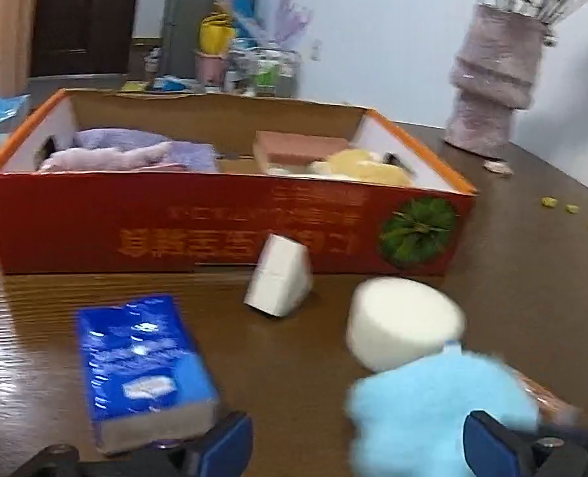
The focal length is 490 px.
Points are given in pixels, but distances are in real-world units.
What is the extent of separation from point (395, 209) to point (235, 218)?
10.5 cm

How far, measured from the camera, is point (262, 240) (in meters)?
0.31

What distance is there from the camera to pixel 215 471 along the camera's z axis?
10.4 cm

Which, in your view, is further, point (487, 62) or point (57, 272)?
point (487, 62)

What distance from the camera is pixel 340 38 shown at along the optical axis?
5.733 ft

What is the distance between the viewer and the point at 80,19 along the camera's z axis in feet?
13.06

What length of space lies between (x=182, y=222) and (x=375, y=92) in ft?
4.41

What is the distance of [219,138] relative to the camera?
0.49 m

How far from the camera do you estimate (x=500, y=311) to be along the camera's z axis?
0.33m

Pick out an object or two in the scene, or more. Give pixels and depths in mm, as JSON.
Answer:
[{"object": "blue tissue pack", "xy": [143, 368], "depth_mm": 196}, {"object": "fluffy light-blue plush", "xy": [427, 427], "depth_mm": 183}, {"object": "red box", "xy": [225, 231], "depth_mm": 300}, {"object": "white round sponge", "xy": [404, 322], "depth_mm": 248}, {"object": "white wedge sponge", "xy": [280, 280], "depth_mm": 278}]

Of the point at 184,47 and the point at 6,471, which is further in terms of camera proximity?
the point at 184,47

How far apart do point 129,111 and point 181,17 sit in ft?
8.94

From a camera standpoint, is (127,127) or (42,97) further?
(42,97)

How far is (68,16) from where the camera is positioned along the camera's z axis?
3.93m

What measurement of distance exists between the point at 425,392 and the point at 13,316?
0.23 metres

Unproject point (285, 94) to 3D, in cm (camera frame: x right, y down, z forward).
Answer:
(-4.8, -65.7, 215.9)

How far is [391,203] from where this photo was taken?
315mm

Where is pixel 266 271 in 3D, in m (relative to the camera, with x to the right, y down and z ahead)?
(-0.016, 0.019, 0.281)
